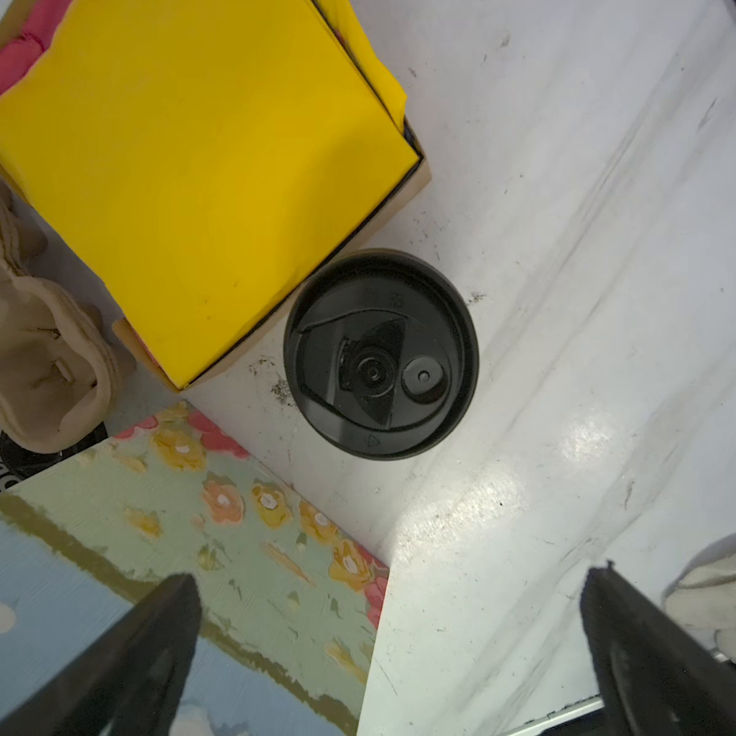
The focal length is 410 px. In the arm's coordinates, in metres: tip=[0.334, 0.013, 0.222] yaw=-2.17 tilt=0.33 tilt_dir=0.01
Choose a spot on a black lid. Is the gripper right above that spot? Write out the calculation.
Black lid: at (378, 343)
Going straight down, the gripper lands at: (420, 439)
Error right in the image ≈ -0.018 m
Error up in the image ≈ 0.039 m
Image right, in the arm's axes = (cos(yaw), sin(yaw)) = (cos(-2.17), sin(-2.17)) = (-0.564, -0.826)
Image up, in the arm's axes = (-sin(yaw), cos(yaw)) = (0.826, -0.564)
Move = error right * image right + error up * image up = -0.018 * (-0.564, -0.826) + 0.039 * (0.826, -0.564) = (0.042, -0.007) m
New position = tip + move = (0.334, 0.013) + (0.042, -0.007) = (0.376, 0.006) m
Distance to move = sqrt(0.042^2 + (-0.007)^2) = 0.043 m
Lined up (within 0.02 m)? 0.043 >= 0.02, so no
